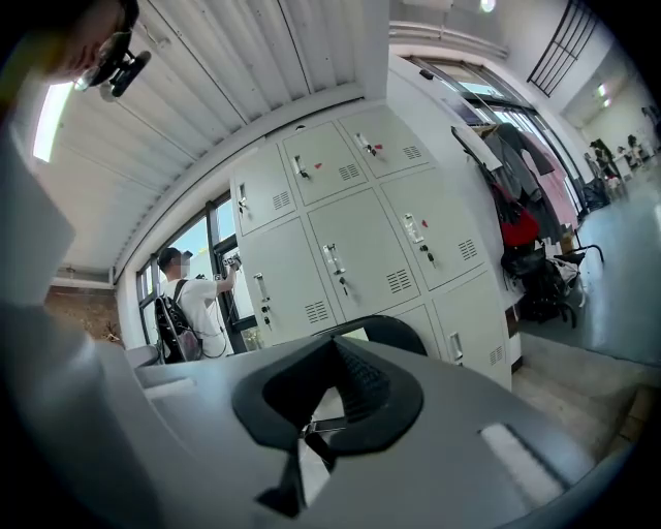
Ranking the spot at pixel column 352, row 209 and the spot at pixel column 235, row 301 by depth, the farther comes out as the spot at pixel column 235, row 301.
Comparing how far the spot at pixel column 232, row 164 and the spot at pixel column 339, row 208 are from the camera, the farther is the spot at pixel column 232, row 164.
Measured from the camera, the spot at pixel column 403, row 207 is 0.506 meters away.
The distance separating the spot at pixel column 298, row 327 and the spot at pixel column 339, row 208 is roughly 0.436 meters.
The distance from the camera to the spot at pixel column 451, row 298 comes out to 0.441 meters.
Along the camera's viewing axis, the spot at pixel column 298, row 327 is 0.496 meters out.
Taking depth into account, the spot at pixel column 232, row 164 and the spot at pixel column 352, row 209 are 1.550 meters apart.
